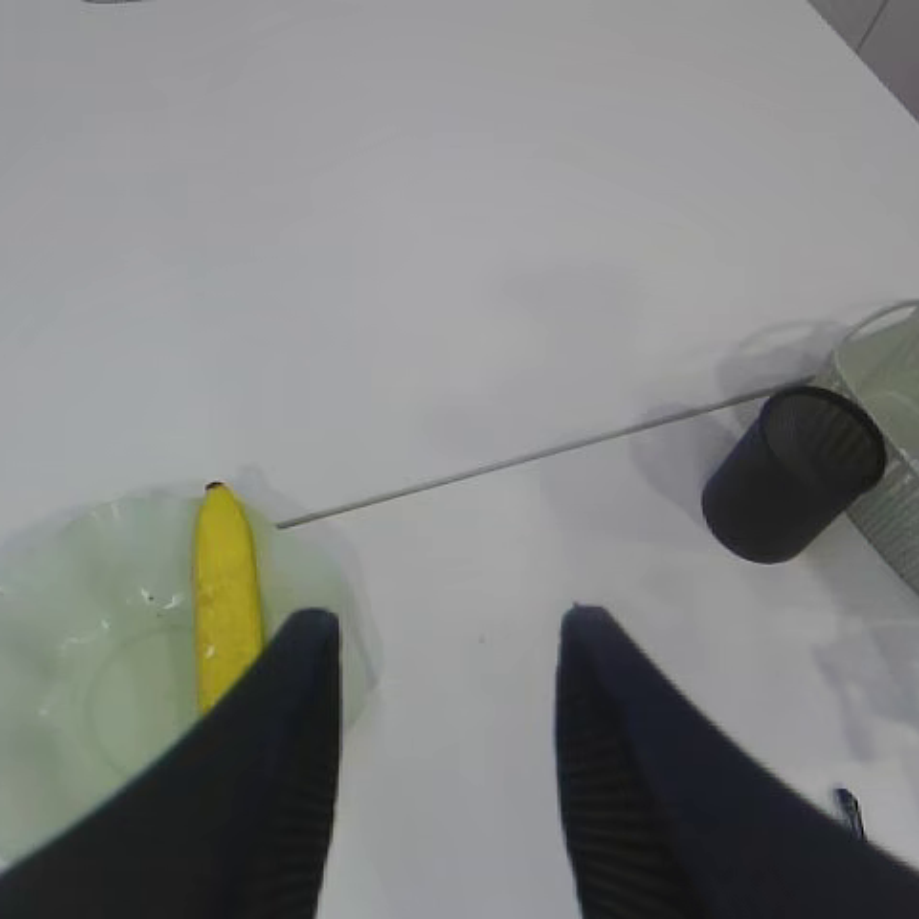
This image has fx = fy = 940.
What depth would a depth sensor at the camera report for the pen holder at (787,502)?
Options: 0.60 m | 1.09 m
0.60 m
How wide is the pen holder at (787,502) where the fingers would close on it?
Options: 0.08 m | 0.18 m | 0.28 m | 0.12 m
0.08 m
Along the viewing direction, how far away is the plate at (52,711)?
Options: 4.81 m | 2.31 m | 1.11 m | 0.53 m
0.53 m
